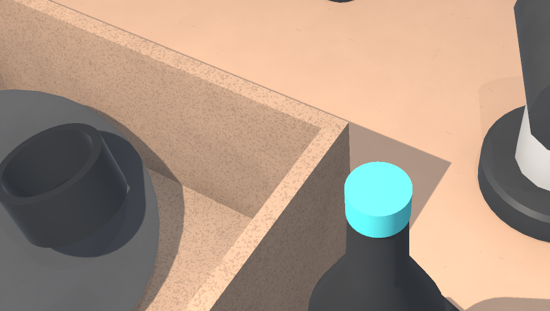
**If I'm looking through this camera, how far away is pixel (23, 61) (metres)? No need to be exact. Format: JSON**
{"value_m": 0.75}

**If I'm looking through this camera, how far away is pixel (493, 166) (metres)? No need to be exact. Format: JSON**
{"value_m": 0.69}

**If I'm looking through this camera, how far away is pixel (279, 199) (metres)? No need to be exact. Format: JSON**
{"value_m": 0.52}

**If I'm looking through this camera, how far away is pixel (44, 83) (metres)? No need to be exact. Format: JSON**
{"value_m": 0.76}

